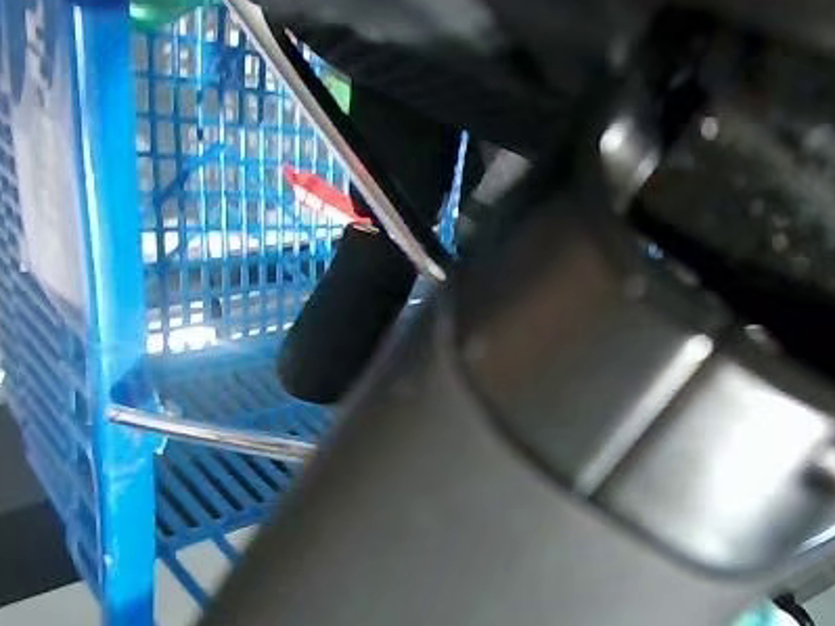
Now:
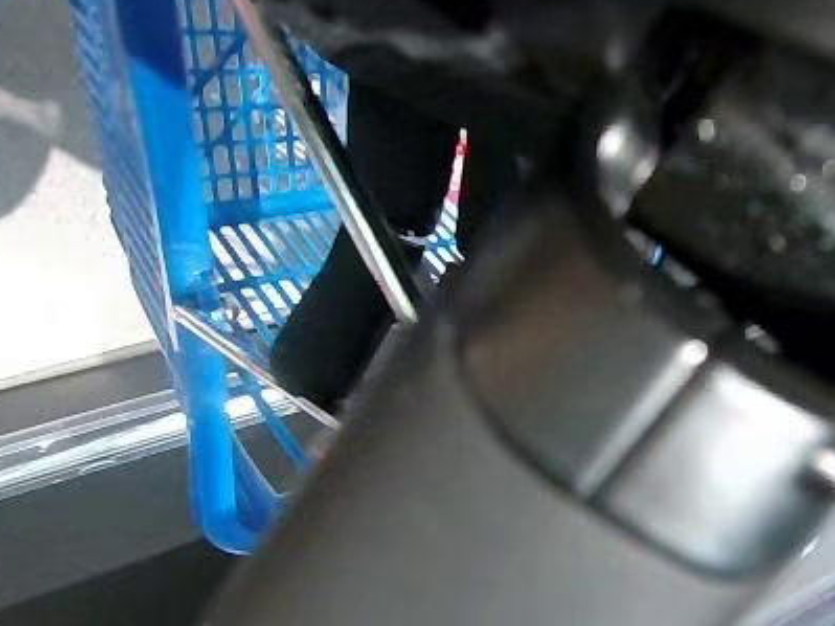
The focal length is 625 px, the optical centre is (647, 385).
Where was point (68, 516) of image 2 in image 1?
out of view
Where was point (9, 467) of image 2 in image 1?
out of view
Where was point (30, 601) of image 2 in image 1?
out of view
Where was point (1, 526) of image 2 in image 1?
out of view
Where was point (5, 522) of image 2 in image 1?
out of view
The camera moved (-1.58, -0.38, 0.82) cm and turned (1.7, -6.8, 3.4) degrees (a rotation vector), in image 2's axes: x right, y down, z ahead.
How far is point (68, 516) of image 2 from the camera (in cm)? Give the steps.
In image 1: out of view, so can't triangulate
Depth ≈ 54.9 cm
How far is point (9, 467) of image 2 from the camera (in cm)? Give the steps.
In image 1: out of view, so can't triangulate
Depth ≈ 53.3 cm
